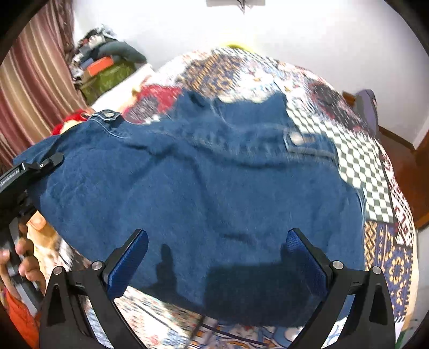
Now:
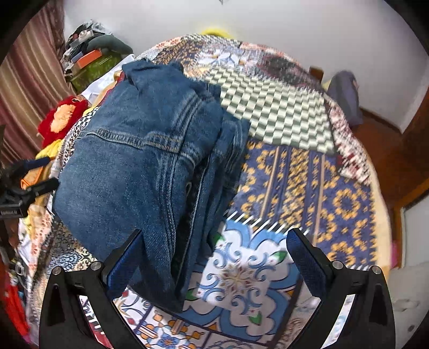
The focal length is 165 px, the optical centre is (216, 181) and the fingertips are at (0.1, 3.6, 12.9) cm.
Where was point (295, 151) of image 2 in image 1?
[367, 224]
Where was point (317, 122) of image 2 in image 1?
[378, 182]
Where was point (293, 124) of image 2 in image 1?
[363, 188]
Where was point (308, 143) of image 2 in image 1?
[375, 213]
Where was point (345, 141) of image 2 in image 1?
[399, 203]
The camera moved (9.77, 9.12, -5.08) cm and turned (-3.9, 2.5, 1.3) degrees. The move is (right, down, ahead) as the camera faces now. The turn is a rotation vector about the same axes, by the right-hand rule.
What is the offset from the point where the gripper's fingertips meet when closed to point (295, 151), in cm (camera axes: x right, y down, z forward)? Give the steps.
Match in image 1: (367, 224)
Lens distortion: too large to triangulate
Estimated depth ≈ 22.1 cm
Right of the camera ≈ 11.7 cm
Down from the camera ≈ -4.5 cm
From the fingertips = (right, down, depth) − fingertips = (11.7, -4.5, 22.1) − (0.1, 3.6, 12.9) = (11.6, -8.1, 9.2) cm
If I closed now, would that point be between the fingertips? no
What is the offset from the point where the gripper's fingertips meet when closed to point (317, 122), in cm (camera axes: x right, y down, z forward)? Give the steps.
Match in image 1: (378, 182)
Lens distortion: too large to triangulate
Estimated depth ≈ 24.8 cm
Right of the camera ≈ 18.5 cm
Down from the camera ≈ -10.8 cm
From the fingertips = (right, down, depth) − fingertips = (18.5, -10.8, 24.8) − (0.1, 3.6, 12.9) = (18.4, -14.4, 11.9) cm
If I closed now, would that point be between the fingertips? no
